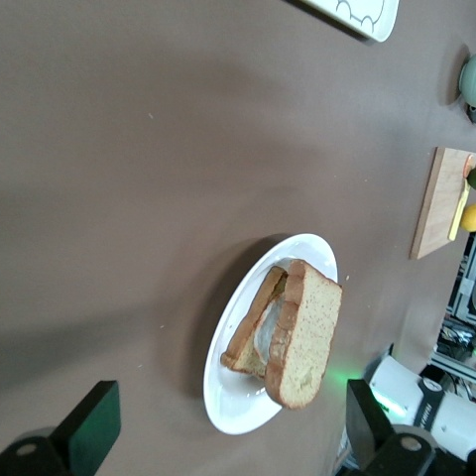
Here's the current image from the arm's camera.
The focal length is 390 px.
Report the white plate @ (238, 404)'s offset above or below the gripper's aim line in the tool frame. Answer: 12.7 cm down
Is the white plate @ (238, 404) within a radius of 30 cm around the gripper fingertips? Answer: yes
